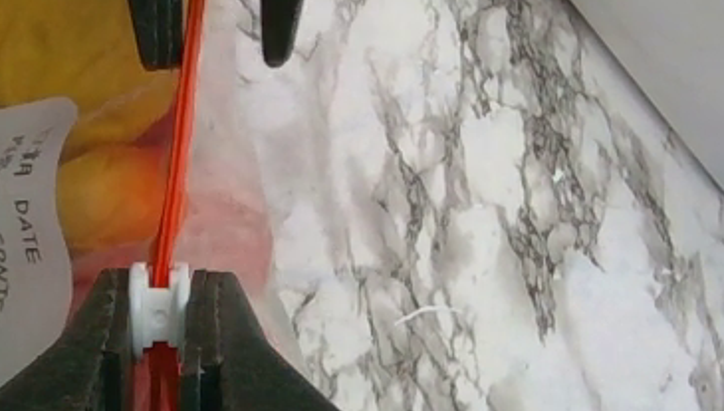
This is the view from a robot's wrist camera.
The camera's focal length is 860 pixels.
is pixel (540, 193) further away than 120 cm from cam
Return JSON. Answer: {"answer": false}
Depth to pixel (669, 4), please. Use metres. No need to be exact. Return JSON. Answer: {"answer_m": 0.46}
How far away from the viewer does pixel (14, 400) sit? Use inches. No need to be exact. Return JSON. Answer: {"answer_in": 3}
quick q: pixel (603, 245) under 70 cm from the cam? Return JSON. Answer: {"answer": true}
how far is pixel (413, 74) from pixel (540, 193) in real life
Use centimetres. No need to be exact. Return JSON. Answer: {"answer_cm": 10}
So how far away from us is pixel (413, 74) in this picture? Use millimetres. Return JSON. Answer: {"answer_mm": 469}
